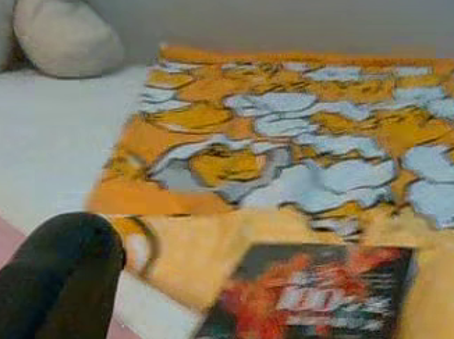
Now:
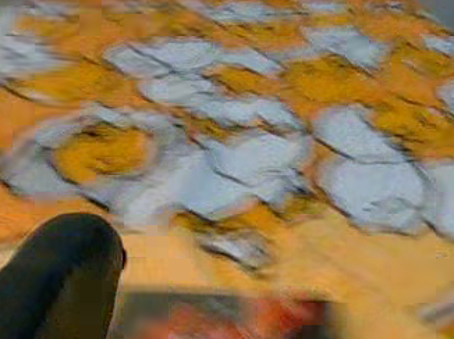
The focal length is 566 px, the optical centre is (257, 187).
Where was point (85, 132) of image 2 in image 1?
[213, 153]
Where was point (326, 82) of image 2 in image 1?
[410, 127]
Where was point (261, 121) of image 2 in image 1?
[355, 152]
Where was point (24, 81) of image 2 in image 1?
[160, 117]
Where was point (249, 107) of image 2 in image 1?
[345, 142]
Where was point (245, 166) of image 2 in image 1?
[343, 182]
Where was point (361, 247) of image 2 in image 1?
[439, 240]
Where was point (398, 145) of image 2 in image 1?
out of view
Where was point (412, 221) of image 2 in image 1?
out of view
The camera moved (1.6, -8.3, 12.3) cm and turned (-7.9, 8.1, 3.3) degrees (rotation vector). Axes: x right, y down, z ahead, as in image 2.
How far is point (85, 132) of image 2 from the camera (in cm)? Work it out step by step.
Same point in image 1: (213, 153)
Lens distortion: small
Without the rotation = (213, 153) rotated by (7.9, -8.1, -3.3) degrees = (125, 77)
Shift in y = 77 - 132 = -55 px
Pixels from centre = 77 - 187 = -110 px
Depth = (focal length * move down - pixels from centre * move ahead) / shift = (566 * (-8.3) - (-110) * 12.3) / (-55) = (-4697.8 - (-1353)) / (-55) = -3344.8 / (-55) = 60.8 cm
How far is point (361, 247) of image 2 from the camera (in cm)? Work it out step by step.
Same point in image 1: (439, 240)
Lens distortion: small
Without the rotation = (439, 240) rotated by (7.9, -8.1, -3.3) degrees = (354, 153)
Shift in y = 153 - 247 = -94 px
Pixels from centre = 153 - 187 = -34 px
Depth = (focal length * move down - pixels from centre * move ahead) / shift = (566 * (-8.3) - (-34) * 12.3) / (-94) = (-4697.8 - (-418.2)) / (-94) = -4279.6 / (-94) = 45.5 cm
